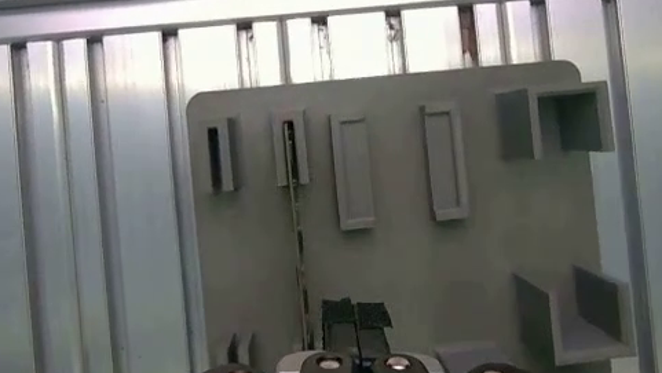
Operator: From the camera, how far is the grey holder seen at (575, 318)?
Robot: 27.5 cm
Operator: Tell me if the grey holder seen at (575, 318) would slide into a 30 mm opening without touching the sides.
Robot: No
